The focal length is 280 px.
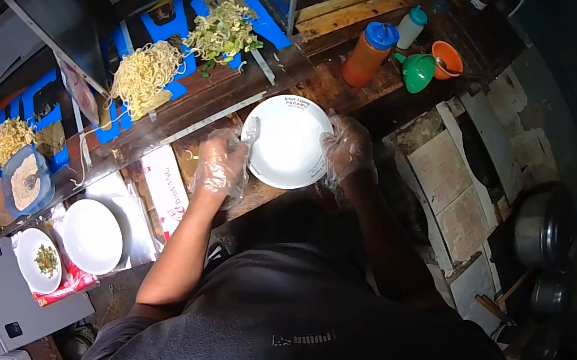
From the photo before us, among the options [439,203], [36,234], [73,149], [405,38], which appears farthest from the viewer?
[439,203]

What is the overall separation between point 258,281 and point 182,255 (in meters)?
0.129

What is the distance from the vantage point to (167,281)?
35.6 cm

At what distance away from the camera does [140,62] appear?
15.12 inches

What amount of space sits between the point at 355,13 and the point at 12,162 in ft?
2.588

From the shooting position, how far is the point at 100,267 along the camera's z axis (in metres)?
0.450

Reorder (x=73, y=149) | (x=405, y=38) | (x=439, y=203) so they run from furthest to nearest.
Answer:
(x=439, y=203) → (x=405, y=38) → (x=73, y=149)

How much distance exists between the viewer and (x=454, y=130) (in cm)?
98.2

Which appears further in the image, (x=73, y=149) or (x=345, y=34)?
(x=345, y=34)

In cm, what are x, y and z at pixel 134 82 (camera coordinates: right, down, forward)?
(-25.9, -16.3, 39.6)

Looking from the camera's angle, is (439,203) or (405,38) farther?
(439,203)

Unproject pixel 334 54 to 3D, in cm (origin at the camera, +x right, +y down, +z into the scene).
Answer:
(12.1, -30.3, 62.2)

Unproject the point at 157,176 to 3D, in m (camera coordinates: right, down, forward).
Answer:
(-0.270, -0.003, 0.530)

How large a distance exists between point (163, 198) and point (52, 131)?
28.4cm

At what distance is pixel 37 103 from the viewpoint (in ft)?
1.317

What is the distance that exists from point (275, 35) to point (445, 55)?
496 millimetres

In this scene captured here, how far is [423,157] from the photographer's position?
0.946 m

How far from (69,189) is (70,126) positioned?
128 millimetres

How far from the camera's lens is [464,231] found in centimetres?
91.3

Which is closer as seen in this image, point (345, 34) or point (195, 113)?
point (195, 113)

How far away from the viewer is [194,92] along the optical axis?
44.7 cm

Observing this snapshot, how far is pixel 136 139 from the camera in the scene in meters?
0.419

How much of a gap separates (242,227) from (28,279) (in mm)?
1053
